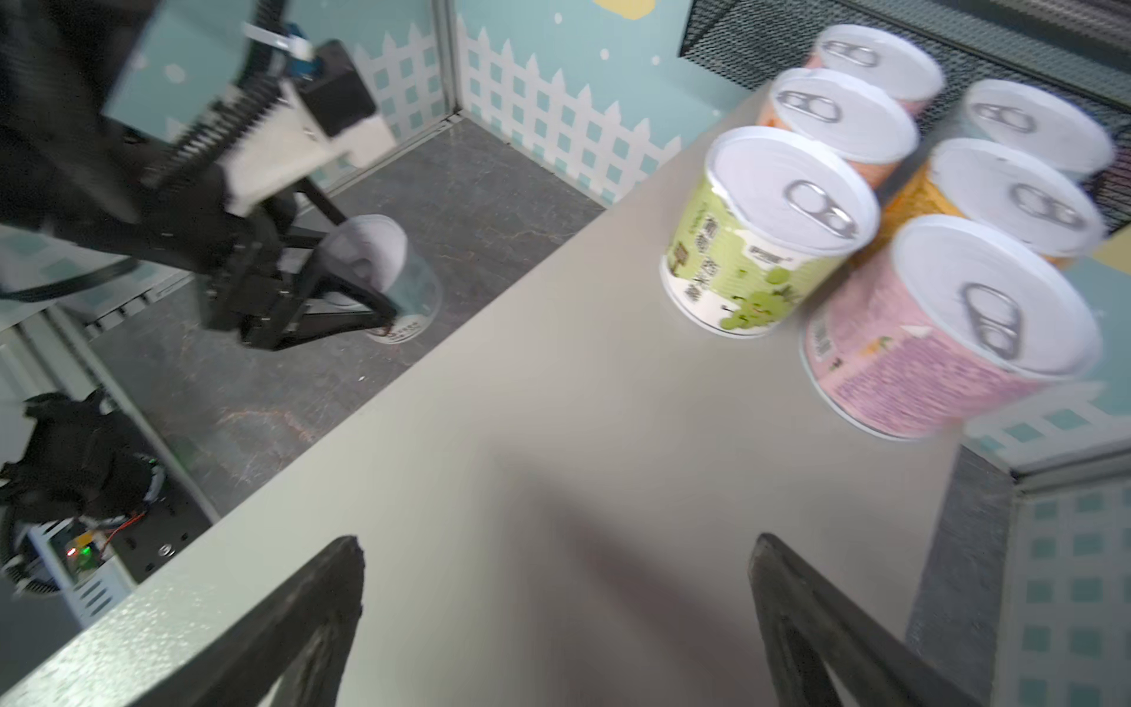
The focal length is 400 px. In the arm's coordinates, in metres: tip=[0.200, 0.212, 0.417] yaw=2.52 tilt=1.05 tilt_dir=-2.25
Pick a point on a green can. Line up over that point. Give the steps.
Green can: pixel (753, 245)
Spot straight below the gripper: (534, 581)
Offset right in the image ≈ 0.082 m
Offset up in the image ≈ 0.108 m
Image right, in the arm's axes = (cos(yaw), sin(yaw)) = (cos(2.52), sin(2.52)) = (-0.813, 0.582)
Image up, in the arm's axes = (-sin(yaw), cos(yaw)) = (-0.582, -0.813)
Move = offset right × image right + offset up × image up = 0.082 × (-0.813, 0.582) + 0.108 × (-0.582, -0.813) = (-0.130, -0.040) m
New position = tip + move = (0.200, 0.212) + (-0.130, -0.040) = (0.070, 0.172) m
Length of the move = √((-0.130)² + (-0.040)²) = 0.136 m
Lined up already (within 0.02 m)? 0.136 ≥ 0.02, so no
